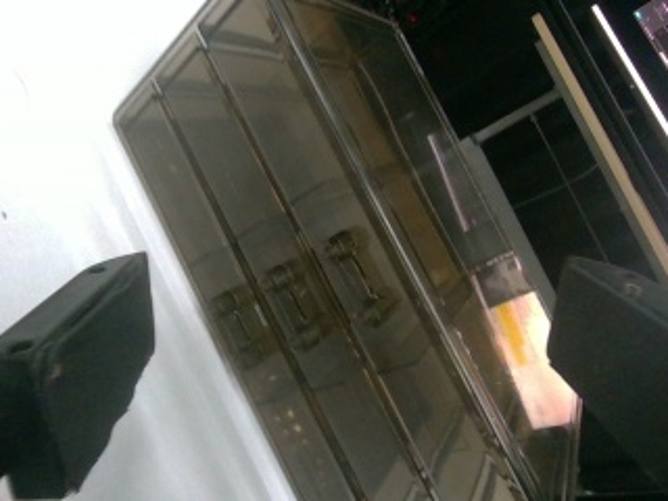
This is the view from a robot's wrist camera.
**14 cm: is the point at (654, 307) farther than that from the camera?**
no

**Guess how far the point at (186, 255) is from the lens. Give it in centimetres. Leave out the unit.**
20.8

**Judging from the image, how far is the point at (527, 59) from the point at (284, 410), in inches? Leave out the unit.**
62.9

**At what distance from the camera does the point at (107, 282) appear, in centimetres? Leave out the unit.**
7.5

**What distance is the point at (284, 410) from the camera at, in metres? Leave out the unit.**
0.199

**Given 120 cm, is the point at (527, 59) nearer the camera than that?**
no

